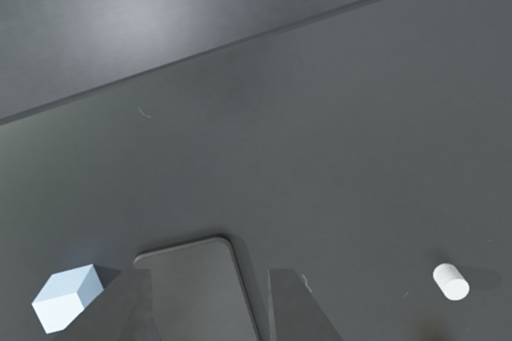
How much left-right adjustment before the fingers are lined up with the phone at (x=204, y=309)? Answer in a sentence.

The side offset from the fingertips to the phone at (x=204, y=309) works out to 1.8 cm left.

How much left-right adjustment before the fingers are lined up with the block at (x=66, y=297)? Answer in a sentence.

The side offset from the fingertips to the block at (x=66, y=297) works out to 10.2 cm left.

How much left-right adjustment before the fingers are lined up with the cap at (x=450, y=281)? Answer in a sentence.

The side offset from the fingertips to the cap at (x=450, y=281) works out to 14.5 cm right.

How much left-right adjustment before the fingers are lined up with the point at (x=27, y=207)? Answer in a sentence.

The side offset from the fingertips to the point at (x=27, y=207) works out to 13.5 cm left.

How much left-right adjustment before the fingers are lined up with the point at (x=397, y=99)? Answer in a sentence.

The side offset from the fingertips to the point at (x=397, y=99) works out to 10.4 cm right.

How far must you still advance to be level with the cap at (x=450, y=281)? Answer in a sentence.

The approach depth from the fingertips to the cap at (x=450, y=281) is about 14.0 cm.

